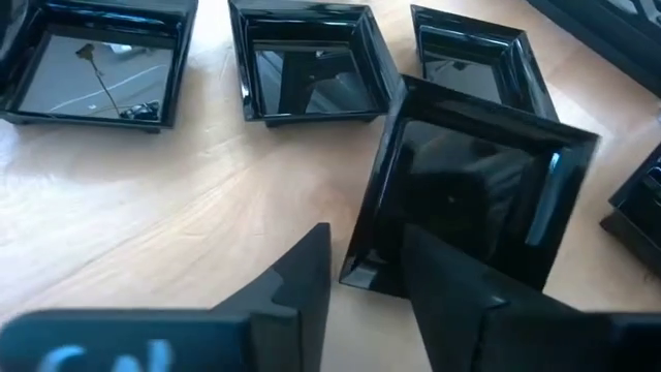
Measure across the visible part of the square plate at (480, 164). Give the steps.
Real size ≈ 6.2 cm
Edges: (370, 177), (561, 237)
Size in the image = sqrt((561 - 370)^2 + (237 - 177)^2) = 200 px
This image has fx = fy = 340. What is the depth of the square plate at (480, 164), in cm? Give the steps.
Distance from the camera = focal length * real size / size in the image = 340 * 6.2 / 200 = 10.5 cm
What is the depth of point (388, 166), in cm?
11.0
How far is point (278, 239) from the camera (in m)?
0.132
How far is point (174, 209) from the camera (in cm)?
12.8
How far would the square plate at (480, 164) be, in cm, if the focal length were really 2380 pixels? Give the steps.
Distance from the camera = focal length * real size / size in the image = 2380 * 6.2 / 200 = 73.8 cm
